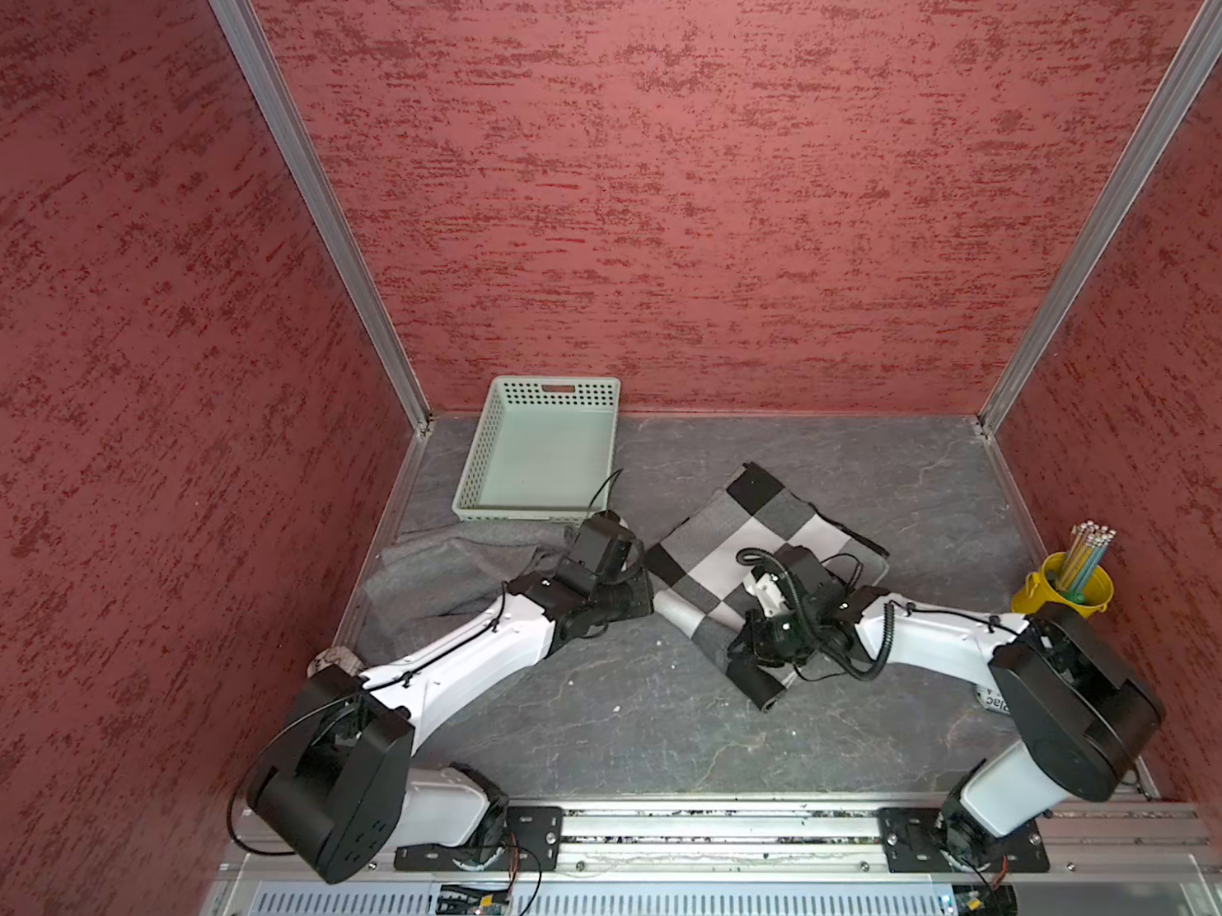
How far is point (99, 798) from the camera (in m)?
0.578
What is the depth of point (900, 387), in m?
1.207
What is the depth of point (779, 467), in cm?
116.3
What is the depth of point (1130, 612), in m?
0.893
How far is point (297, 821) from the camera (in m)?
0.425
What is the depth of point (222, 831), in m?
0.739
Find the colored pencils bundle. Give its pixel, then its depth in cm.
(1088, 543), 84.8 cm
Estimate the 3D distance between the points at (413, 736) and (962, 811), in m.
0.580
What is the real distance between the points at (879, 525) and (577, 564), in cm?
61.7
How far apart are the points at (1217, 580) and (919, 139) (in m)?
0.698
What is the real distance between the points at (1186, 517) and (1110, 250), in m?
0.436
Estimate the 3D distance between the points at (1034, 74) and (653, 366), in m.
0.718
